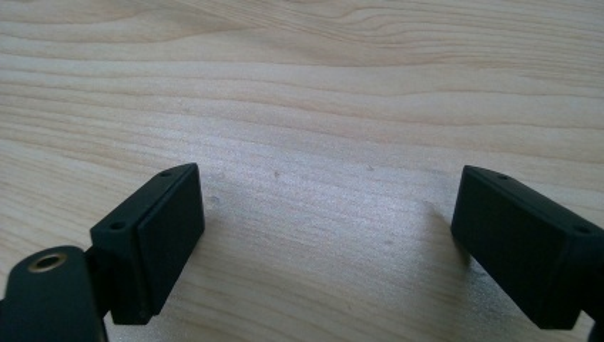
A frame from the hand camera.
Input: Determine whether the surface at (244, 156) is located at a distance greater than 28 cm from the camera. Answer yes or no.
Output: No.
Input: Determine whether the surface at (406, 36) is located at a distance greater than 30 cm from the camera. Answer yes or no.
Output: No.
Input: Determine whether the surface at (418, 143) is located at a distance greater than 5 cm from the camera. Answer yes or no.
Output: Yes.
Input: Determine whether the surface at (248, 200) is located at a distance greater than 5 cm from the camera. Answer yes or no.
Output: Yes.
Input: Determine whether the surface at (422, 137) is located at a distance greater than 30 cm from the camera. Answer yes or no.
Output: No.
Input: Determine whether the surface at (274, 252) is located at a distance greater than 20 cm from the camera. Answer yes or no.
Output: No.
